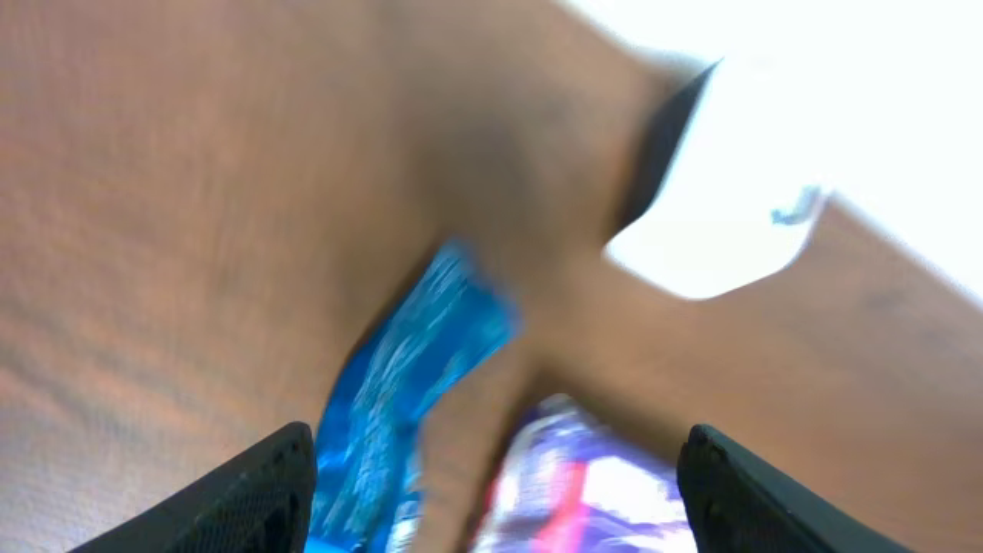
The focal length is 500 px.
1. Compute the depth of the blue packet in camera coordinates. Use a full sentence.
The camera sees the blue packet at a depth of 0.278 m.
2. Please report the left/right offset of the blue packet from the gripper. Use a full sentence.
The left/right gap between the gripper fingers and the blue packet measures 0.025 m to the left.
